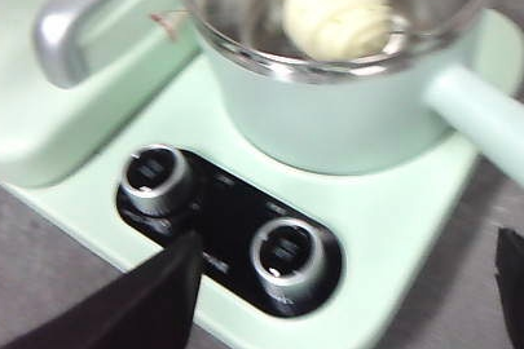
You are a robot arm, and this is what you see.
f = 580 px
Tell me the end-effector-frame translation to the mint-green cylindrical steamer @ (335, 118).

Left: 0.006 meters, then down: 0.030 meters, then forward: 0.149 meters

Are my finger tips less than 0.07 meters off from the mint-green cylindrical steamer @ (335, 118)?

No

